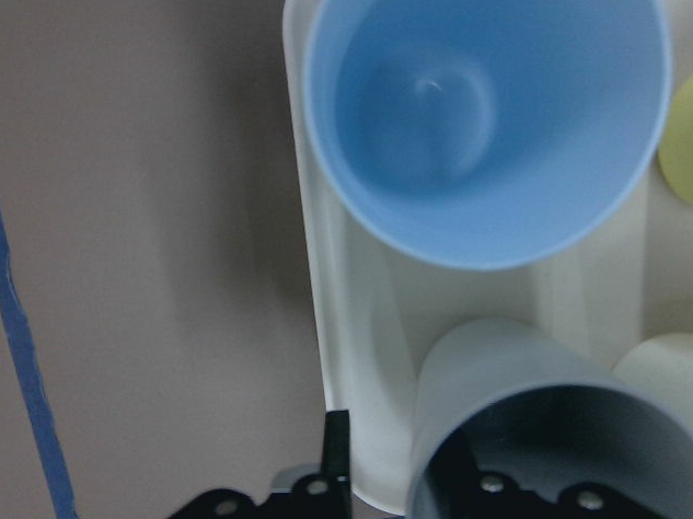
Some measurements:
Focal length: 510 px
- Say the depth of the spot at pixel 420,211.
- I'd say 15.0 centimeters.
- Where along the depth axis is the spot at pixel 266,216, counting from the camera?
- About 18.9 centimeters from the camera.
- Is it the spot at pixel 403,205 or the spot at pixel 564,296 that's farther from the camera?
- The spot at pixel 564,296 is further away.
